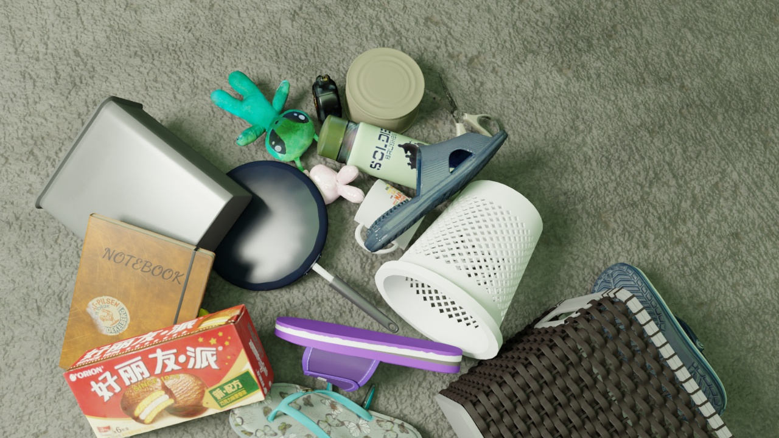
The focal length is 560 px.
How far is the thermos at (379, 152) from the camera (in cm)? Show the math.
Opposite edges: (319, 134), (416, 166)
Real size across the view: about 16.2 cm
Size in the image = sqrt((416 - 319)^2 + (166 - 134)^2) = 102 px
Distance = focal length * real size / size in the image = 560 * 16.2 / 102 = 88.9 cm
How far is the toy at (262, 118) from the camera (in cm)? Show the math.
Opposite edges: (210, 94), (318, 138)
Real size across the view: about 18.4 cm
Size in the image = sqrt((318 - 210)^2 + (138 - 94)^2) = 117 px
Distance = focal length * real size / size in the image = 560 * 18.4 / 117 = 88.1 cm
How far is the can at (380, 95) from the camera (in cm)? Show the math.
Opposite edges: (384, 47), (384, 128)
Real size across the view: about 13.3 cm
Size in the image = 128 - 47 = 81 px
Distance = focal length * real size / size in the image = 560 * 13.3 / 81 = 92.0 cm
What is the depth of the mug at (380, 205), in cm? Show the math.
Opposite edges: (398, 190), (363, 249)
Real size across the view: about 10.5 cm
Size in the image = sqrt((398 - 363)^2 + (249 - 190)^2) = 69 px
Distance = focal length * real size / size in the image = 560 * 10.5 / 69 = 85.2 cm
